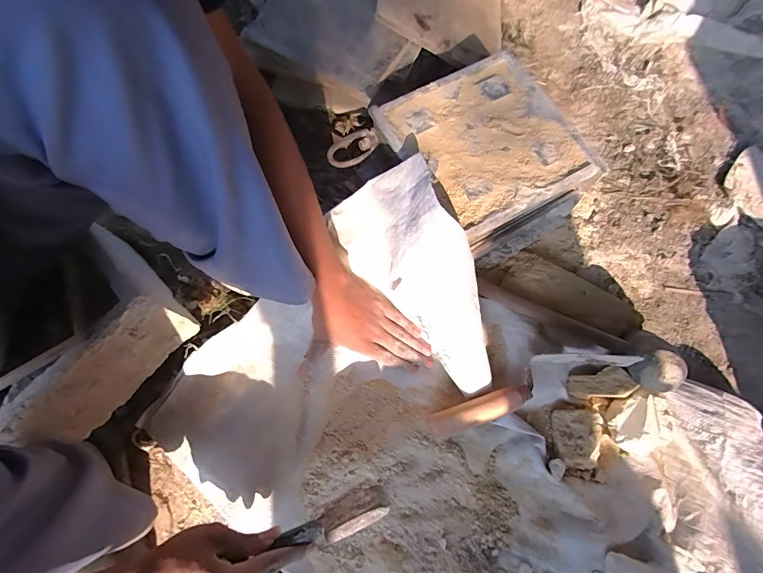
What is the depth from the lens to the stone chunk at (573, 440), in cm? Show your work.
Edges: (578, 409), (578, 470)
Actual size across the line of sight: about 8.1 cm
Size in pixels = 470 - 409 = 61 px
Focal length: about 380 px
Depth = focal length * actual size / size in pixels = 380 * 8.1 / 61 = 50.5 cm
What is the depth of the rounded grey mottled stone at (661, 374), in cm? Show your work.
Edges: (628, 370), (688, 370)
Actual size across the line of sight: about 7.4 cm
Size in pixels = 688 - 628 = 60 px
Depth = focal length * actual size / size in pixels = 380 * 7.4 / 60 = 46.9 cm
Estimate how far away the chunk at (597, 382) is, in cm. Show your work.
Edges: (565, 387), (637, 383)
Actual size across the line of sight: about 9.8 cm
Size in pixels = sqrt((637 - 565)^2 + (387 - 383)^2) = 72 px
Depth = focal length * actual size / size in pixels = 380 * 9.8 / 72 = 51.7 cm
